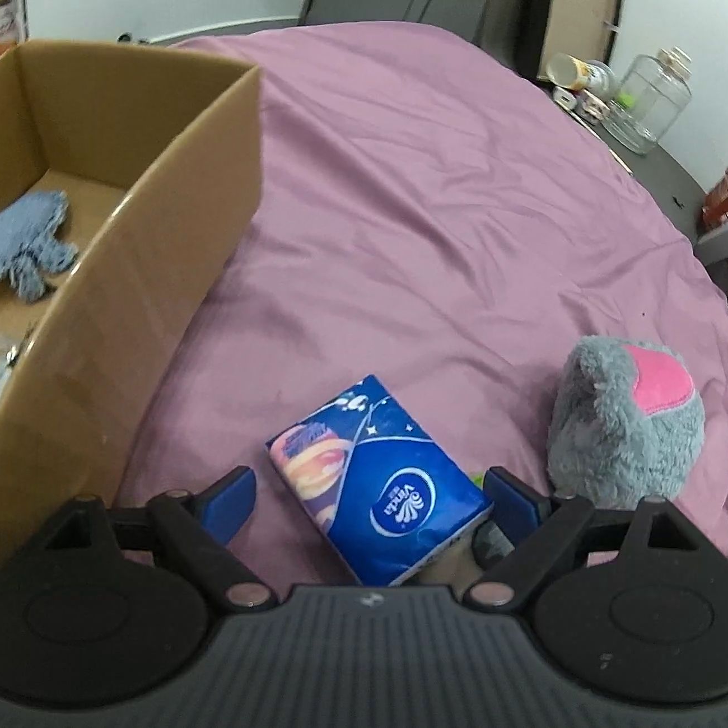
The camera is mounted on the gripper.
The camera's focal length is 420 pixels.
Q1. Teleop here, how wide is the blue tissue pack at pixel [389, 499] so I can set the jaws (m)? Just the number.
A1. 0.049

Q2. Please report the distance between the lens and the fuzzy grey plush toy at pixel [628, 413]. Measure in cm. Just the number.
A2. 13.6

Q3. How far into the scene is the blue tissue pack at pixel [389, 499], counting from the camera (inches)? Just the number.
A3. 5.2

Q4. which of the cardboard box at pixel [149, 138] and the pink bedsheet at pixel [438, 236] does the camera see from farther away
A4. pink bedsheet

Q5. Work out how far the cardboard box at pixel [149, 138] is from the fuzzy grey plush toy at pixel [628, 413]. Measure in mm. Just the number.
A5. 235

